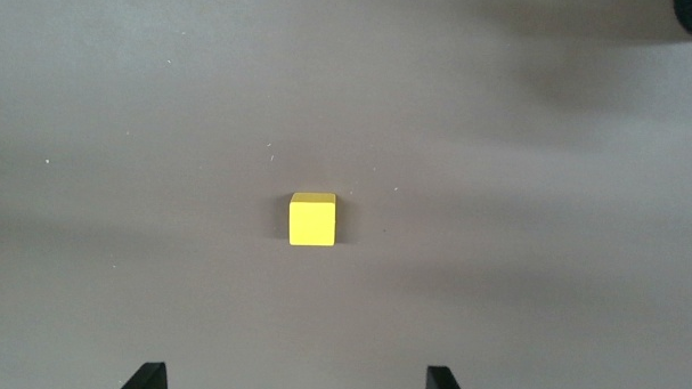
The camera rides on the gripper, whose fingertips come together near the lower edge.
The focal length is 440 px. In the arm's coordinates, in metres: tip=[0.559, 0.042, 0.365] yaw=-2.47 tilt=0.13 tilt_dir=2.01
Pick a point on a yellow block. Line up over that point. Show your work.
Yellow block: at (310, 209)
Going straight down, the gripper lands at: (326, 192)
Gap right in the image ≈ -0.016 m
Gap up in the image ≈ -0.010 m
Image right, in the arm's axes = (cos(yaw), sin(yaw)) = (cos(-2.47), sin(-2.47)) = (-0.783, -0.622)
Image up, in the arm's axes = (-sin(yaw), cos(yaw)) = (0.622, -0.783)
Move = gap right × image right + gap up × image up = -0.016 × (-0.783, -0.622) + (-0.010) × (0.622, -0.783) = (0.006, 0.018) m
New position = tip + move = (0.559, 0.042) + (0.006, 0.018) = (0.565, 0.060) m
Distance to move = √(0.006² + 0.018²) = 0.019 m
Lined up to begin with (within 0.02 m)? 0.019 < 0.02, so yes
